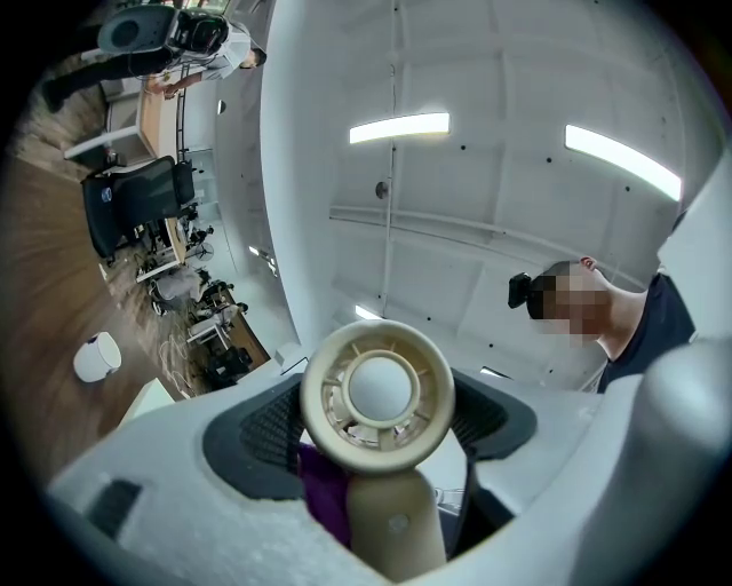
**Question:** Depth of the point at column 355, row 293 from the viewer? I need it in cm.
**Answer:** Depth: 375.4 centimeters.

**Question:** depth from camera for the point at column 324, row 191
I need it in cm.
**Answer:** Close to 301.2 centimeters.

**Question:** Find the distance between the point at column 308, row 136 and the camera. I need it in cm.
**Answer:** Approximately 229.2 centimeters.

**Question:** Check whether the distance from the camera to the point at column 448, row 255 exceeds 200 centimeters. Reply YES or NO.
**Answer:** YES

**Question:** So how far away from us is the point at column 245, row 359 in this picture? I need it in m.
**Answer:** Estimated at 2.395 meters.

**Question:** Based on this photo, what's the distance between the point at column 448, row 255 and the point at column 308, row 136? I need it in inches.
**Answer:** It's about 120.9 inches.

